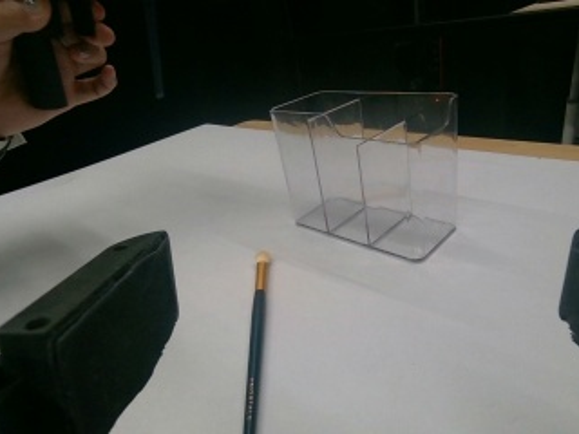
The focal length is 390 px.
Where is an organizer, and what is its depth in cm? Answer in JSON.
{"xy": [366, 141], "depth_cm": 24.8}
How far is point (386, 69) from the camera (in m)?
1.723
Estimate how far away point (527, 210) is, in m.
0.313
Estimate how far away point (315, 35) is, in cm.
150.1
